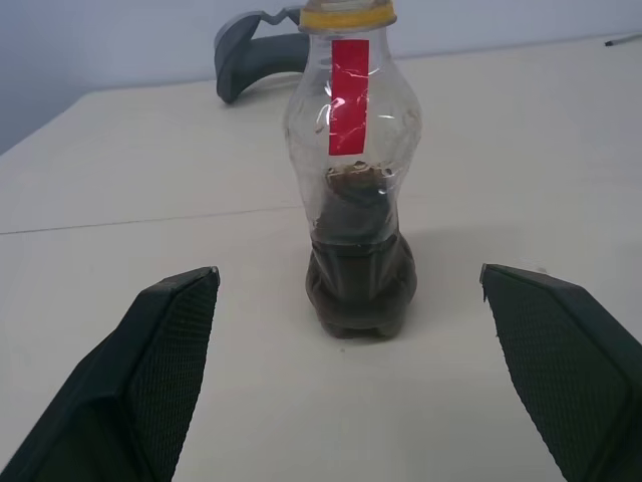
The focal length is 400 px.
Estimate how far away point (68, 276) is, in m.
0.261
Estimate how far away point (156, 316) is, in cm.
6.9
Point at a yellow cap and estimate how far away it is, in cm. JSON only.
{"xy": [322, 15], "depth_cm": 12.6}
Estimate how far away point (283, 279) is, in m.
0.234
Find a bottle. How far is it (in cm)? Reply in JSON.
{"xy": [353, 115], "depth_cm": 13.3}
